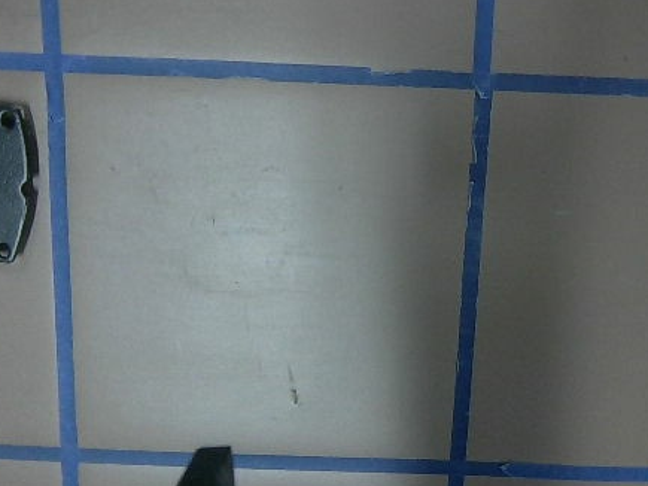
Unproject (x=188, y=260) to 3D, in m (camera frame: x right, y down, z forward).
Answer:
(-0.079, 0.010, 0.416)

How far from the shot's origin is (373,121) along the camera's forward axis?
0.388 meters

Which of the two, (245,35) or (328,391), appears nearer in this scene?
(245,35)

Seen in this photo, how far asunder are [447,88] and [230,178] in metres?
0.134

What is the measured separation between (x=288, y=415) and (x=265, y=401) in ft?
0.053

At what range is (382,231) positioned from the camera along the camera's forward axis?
403 millimetres

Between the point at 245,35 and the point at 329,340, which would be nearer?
the point at 245,35

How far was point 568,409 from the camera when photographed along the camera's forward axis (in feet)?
1.379

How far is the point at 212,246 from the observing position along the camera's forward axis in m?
0.413

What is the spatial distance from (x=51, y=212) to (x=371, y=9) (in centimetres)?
21.8

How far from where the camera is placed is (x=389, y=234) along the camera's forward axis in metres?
0.403

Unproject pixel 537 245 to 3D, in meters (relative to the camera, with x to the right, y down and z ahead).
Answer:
(0.125, 0.001, 0.398)

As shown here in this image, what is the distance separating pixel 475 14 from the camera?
0.370 meters

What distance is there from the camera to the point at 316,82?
1.266 feet

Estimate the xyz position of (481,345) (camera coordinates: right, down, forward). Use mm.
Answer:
(96, 62, 415)

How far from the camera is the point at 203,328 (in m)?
0.426

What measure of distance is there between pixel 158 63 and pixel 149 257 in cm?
11.2

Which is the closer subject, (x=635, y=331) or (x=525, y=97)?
(x=525, y=97)

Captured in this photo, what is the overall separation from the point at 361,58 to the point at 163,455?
272mm

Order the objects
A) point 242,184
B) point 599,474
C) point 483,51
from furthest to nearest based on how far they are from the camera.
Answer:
point 599,474 → point 242,184 → point 483,51

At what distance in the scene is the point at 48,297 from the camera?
1.405 feet

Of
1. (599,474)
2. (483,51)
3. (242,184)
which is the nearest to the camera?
(483,51)

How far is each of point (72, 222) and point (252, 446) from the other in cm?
17.3
